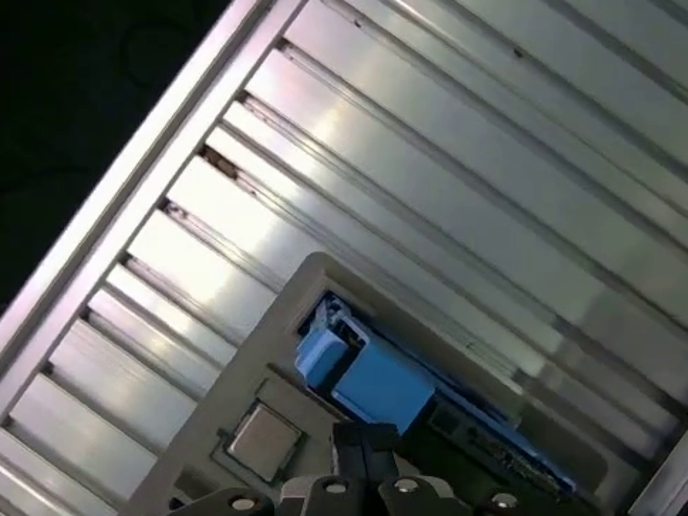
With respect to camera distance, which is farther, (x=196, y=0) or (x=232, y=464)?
(x=196, y=0)

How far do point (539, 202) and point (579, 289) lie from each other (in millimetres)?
57

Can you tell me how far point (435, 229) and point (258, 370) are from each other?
0.438 ft

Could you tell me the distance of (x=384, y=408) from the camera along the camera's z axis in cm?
18.0

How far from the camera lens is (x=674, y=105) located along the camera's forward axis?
346mm

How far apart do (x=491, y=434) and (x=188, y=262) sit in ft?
0.69

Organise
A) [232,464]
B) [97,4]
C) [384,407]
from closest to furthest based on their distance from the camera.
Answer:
[384,407] → [232,464] → [97,4]

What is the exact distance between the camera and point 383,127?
0.34m

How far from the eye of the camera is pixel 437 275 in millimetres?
342

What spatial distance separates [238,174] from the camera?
34.0 cm

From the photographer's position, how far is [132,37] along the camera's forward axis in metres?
1.13

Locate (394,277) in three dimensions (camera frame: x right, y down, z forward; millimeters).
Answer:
(30, 12, 340)

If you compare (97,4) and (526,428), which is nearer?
(526,428)

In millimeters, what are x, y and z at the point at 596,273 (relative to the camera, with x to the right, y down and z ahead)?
(153, 9, 347)

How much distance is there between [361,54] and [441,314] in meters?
0.16

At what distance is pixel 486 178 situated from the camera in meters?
0.34

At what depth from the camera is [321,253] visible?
33.0 cm

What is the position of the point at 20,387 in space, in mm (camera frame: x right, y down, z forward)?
(-193, 77, 331)

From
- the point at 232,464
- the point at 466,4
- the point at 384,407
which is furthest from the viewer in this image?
the point at 466,4

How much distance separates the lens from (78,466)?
0.33 metres

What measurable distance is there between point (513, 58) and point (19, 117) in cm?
111.0

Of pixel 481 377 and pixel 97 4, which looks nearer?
pixel 481 377

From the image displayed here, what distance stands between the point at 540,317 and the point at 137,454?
25.4cm
